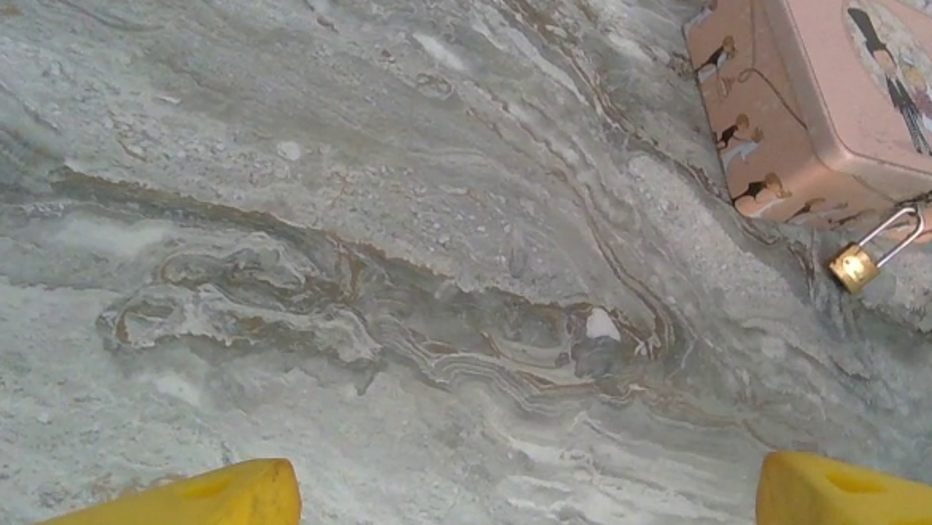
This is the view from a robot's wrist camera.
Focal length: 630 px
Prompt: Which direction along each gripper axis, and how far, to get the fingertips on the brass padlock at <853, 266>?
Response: The gripper should go 23.4 cm right, 12.5 cm down and 32.9 cm forward.

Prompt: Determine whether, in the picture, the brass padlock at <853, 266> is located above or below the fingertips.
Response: In the picture, the brass padlock at <853, 266> is above the fingertips.

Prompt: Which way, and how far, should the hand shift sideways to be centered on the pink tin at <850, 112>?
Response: 20.2 cm right, roughly.

